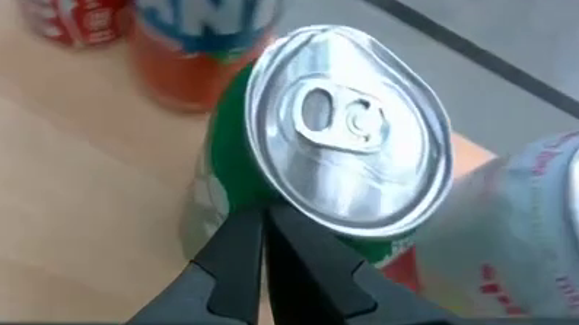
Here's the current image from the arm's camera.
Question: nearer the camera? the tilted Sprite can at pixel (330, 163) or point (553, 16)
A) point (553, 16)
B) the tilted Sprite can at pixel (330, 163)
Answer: B

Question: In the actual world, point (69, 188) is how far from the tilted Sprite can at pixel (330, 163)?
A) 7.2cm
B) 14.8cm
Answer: B

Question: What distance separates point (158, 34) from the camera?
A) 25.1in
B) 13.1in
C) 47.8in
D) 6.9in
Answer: D

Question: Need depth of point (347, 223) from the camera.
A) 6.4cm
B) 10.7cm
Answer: B

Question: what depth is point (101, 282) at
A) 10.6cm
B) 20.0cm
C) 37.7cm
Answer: B

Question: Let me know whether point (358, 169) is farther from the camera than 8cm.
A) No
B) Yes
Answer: B

